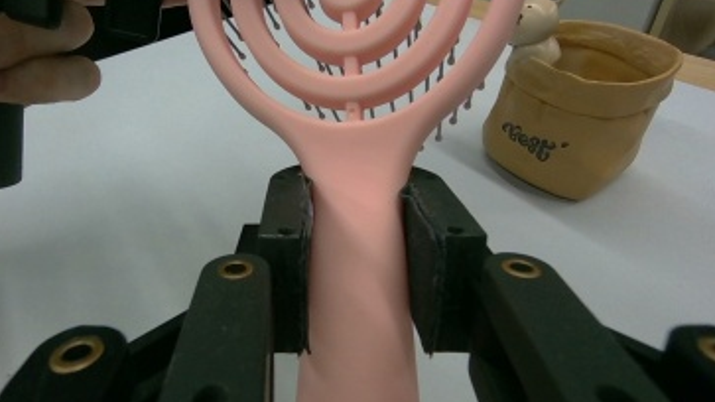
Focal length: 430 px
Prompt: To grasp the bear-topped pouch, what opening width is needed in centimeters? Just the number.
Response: 7.7

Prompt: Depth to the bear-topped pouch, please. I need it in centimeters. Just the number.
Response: 21.4

